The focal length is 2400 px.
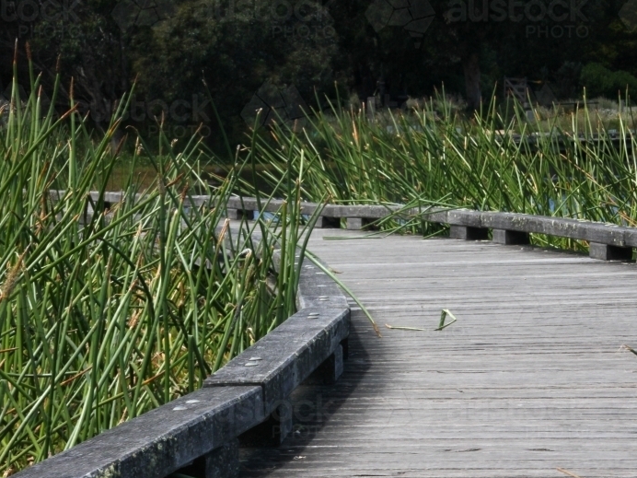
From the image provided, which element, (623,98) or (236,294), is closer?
(236,294)

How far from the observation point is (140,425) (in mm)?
4407

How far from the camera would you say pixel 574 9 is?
195 ft

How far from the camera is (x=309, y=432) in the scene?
18.3 feet

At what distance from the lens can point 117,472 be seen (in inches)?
155

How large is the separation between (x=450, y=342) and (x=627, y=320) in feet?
2.97

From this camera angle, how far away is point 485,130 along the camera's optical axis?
50.9 ft

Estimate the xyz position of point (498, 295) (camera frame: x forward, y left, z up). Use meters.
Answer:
(9.63, -0.72, -0.23)

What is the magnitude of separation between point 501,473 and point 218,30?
129 ft

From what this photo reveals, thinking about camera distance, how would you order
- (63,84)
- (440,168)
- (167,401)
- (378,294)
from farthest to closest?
(63,84)
(440,168)
(378,294)
(167,401)

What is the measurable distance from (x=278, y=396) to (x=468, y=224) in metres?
8.71

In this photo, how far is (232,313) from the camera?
19.9 ft

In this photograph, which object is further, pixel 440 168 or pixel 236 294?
pixel 440 168

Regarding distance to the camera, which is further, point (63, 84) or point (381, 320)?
point (63, 84)

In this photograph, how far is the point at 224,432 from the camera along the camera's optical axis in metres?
4.72

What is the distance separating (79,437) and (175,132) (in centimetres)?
3695

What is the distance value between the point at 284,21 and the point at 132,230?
137 ft

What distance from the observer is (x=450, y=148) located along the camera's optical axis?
14.9 meters

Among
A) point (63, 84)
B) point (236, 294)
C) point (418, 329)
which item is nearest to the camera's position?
point (236, 294)

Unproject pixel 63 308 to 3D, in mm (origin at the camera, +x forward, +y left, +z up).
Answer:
(5544, 590, -161)

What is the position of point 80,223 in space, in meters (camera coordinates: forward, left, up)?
(8.96, 0.89, 0.06)

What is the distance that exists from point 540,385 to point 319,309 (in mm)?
844

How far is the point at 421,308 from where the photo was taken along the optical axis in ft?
29.9
